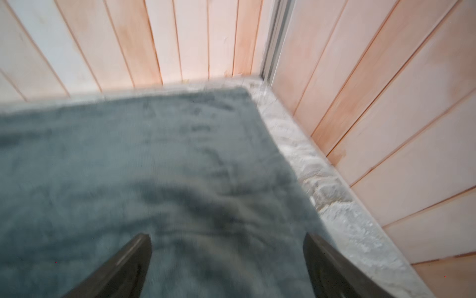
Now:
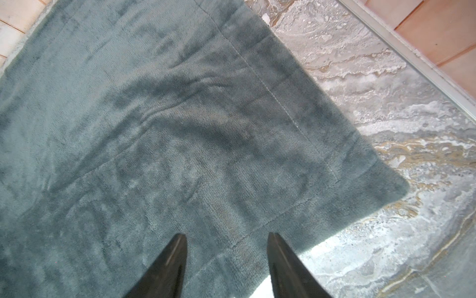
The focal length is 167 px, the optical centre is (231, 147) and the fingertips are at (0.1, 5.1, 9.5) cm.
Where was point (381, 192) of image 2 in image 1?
out of view
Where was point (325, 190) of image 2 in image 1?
out of view
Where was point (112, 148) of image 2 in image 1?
[105, 244]
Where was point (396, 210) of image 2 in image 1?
out of view
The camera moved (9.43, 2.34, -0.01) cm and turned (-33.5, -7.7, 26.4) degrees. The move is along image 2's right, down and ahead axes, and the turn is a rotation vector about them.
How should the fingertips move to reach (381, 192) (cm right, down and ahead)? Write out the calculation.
In image 1: out of view, so can't triangulate
Estimated depth ≈ 17.2 cm
Right of the camera ≈ 15.5 cm
Down from the camera ≈ 4.3 cm
Offset = (right, down, depth) - fingertips = (15.5, 4.3, 17.2) - (0.1, 5.1, 9.5) = (15.4, -0.8, 7.7) cm
Is that point where the fingertips would close? no
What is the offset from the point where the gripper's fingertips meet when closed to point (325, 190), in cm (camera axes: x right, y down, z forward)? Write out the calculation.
In image 1: out of view, so can't triangulate
Estimated depth ≈ 18.3 cm
Right of the camera ≈ 10.3 cm
Down from the camera ≈ 4.4 cm
Offset = (right, down, depth) - fingertips = (10.3, 4.4, 18.3) - (0.1, 5.1, 9.5) = (10.2, -0.7, 8.8) cm
Is that point where the fingertips would close? no
